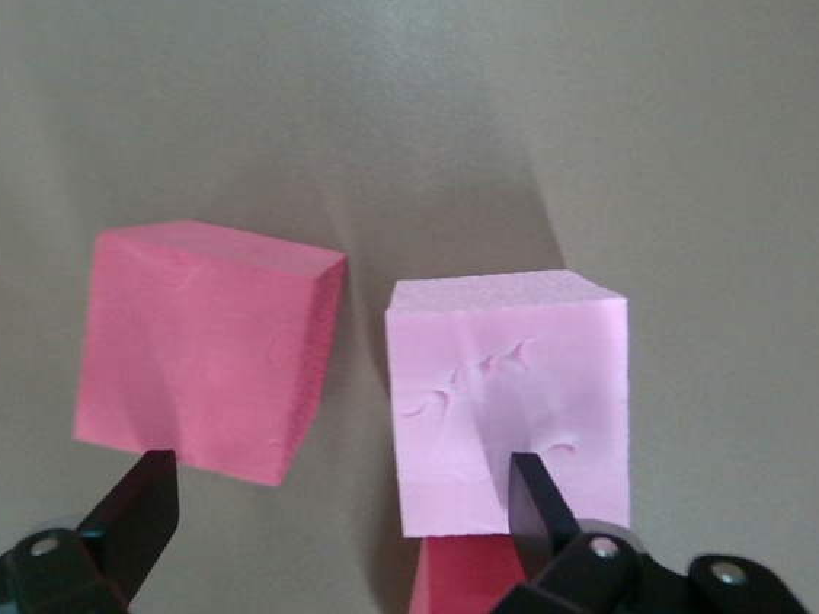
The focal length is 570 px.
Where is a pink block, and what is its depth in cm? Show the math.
Position in the image: (508, 363)
Opposite edges: (393, 410), (627, 395)
Apparent size = √((627 - 393)² + (410 - 395)²) = 234 px
True size ≈ 5.9 cm
Depth = focal length · true size / apparent size = 570 · 5.9 / 234 = 14.4 cm
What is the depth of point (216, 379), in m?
0.148
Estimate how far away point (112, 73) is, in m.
0.198
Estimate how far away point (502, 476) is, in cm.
14.7
